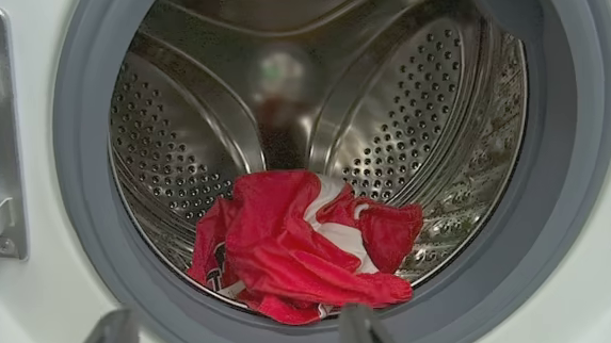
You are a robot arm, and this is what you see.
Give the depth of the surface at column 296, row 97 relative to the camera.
23.8 inches.
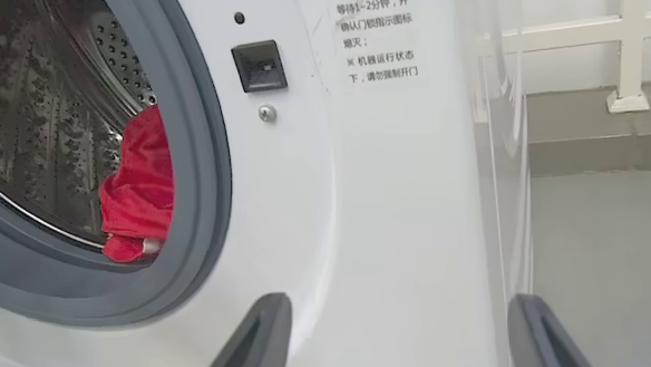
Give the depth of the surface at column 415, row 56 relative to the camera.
8.0 inches.
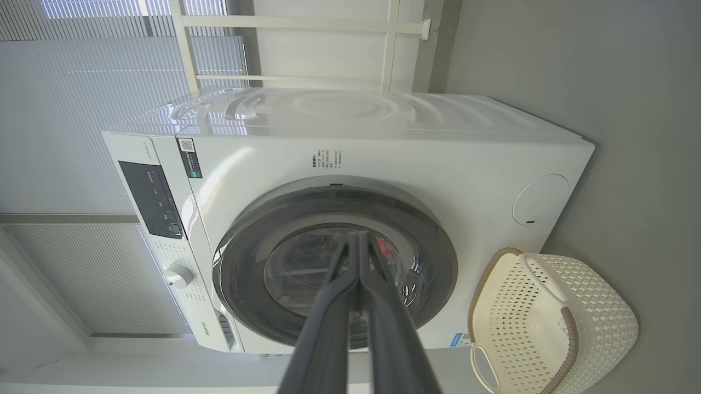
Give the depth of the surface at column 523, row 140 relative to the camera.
15.8 inches.
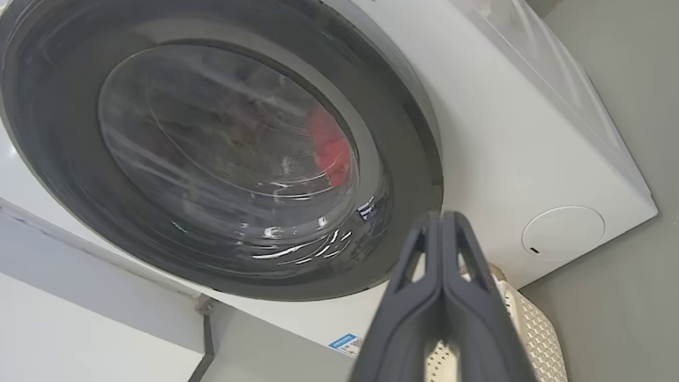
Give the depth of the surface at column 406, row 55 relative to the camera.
14.8 inches.
